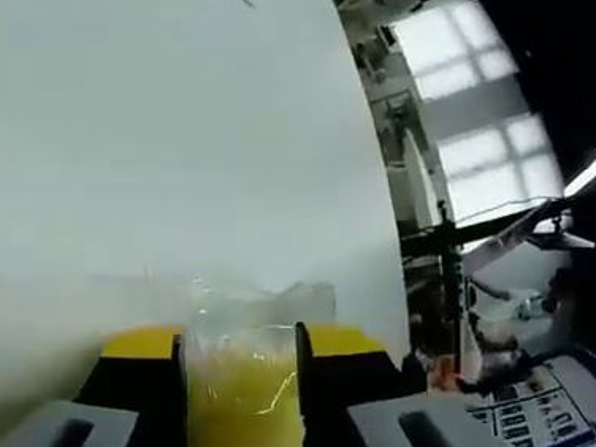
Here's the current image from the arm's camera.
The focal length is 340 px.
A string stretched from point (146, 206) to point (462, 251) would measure 0.7 m.
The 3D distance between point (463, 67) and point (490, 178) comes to 1.7 m.
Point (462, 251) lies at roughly 0.7 m from the camera.
